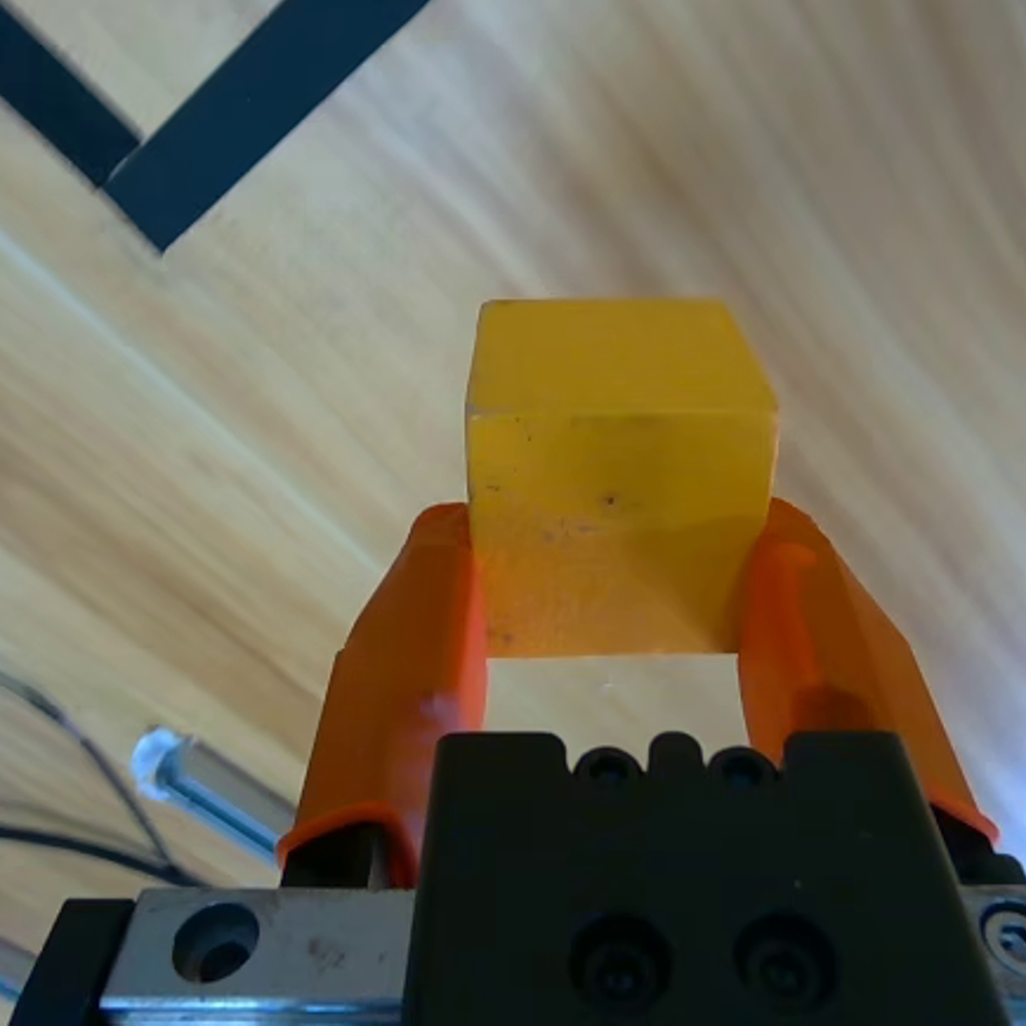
Q: Measuring horizontal pixel position from the image's left edge, is the hex bolt at <1020, 942> nearer to that edge than the yellow cube at <621, 418>?
A: no
Q: If a robot that mixes up left and right were told to grab the one on the right in this view, which of the yellow cube at <621, 418> or the hex bolt at <1020, 942> would it grab?
A: the yellow cube
